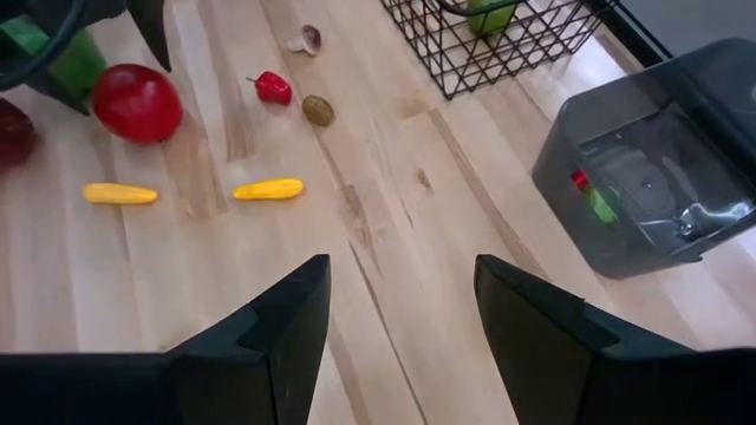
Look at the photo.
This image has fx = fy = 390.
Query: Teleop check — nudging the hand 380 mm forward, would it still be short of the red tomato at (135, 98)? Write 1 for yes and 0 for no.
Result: 0
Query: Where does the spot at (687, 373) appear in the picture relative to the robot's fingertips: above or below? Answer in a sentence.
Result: In the picture, the spot at (687, 373) is below the robot's fingertips.
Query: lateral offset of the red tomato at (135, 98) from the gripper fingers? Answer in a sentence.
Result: Laterally, the red tomato at (135, 98) lies away from the gripper tips by 0.216 m to the left.
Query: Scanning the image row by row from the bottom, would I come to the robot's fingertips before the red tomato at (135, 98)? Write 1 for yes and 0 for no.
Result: 1.
